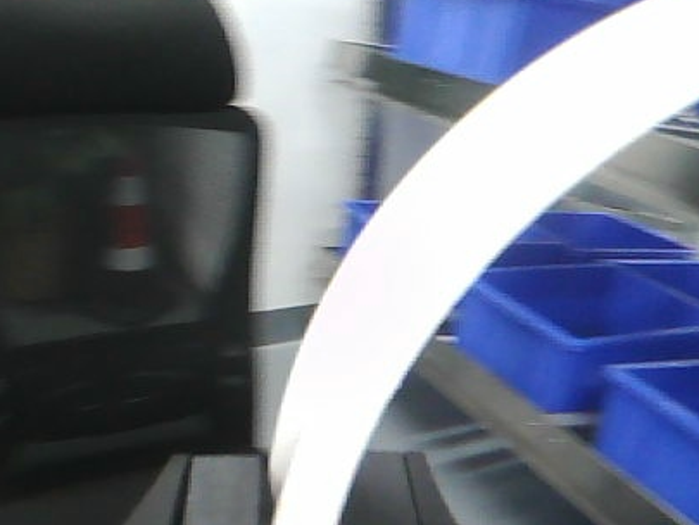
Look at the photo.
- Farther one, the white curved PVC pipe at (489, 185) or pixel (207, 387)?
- pixel (207, 387)
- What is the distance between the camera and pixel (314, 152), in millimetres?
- 2450 millimetres
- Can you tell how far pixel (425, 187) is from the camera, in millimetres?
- 95 millimetres
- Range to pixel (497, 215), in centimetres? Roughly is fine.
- 9 centimetres
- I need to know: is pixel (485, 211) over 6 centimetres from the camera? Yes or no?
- yes
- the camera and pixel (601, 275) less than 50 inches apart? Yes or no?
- no
